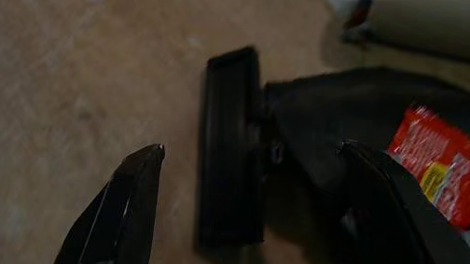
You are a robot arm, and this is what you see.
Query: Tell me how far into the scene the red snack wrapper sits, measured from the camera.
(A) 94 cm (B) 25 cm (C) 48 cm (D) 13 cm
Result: D
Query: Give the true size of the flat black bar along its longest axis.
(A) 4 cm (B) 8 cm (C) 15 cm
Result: B
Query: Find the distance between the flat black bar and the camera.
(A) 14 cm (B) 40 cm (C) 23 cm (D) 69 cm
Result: A
